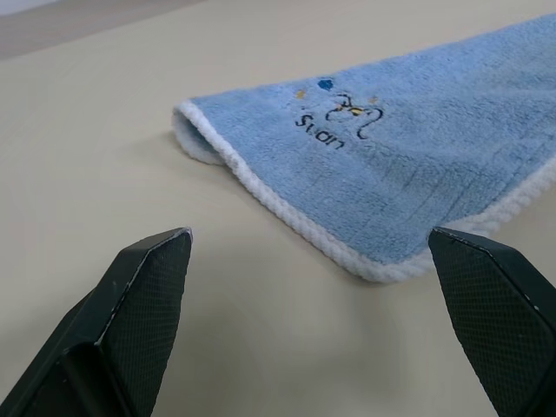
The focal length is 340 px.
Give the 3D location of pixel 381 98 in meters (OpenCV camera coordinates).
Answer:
(0.066, -0.072, 0.219)

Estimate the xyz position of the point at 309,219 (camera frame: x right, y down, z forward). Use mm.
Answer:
(15, 4, 163)

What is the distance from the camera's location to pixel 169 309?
83mm

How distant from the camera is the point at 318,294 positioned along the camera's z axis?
0.14 meters

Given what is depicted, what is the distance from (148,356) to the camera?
70 mm

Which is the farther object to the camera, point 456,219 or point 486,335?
point 456,219

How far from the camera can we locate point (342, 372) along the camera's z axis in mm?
111

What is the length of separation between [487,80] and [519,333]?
205mm

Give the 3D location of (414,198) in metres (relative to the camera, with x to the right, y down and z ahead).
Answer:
(0.064, -0.006, 0.159)

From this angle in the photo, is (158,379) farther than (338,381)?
No

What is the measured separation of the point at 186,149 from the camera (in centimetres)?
20.8

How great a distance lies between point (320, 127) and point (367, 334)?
0.13 meters

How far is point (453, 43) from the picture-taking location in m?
0.25

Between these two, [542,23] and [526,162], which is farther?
[542,23]

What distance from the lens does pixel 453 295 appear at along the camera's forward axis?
0.09m

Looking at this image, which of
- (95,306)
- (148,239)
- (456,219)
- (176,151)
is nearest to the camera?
(95,306)

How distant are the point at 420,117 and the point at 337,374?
0.503ft

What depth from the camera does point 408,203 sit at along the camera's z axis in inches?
6.22

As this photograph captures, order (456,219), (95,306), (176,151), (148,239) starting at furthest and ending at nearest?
(176,151) → (456,219) → (148,239) → (95,306)

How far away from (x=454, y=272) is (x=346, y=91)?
0.17 m

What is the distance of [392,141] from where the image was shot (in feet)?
0.62

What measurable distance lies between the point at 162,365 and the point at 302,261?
82 millimetres

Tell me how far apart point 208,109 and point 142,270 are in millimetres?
150
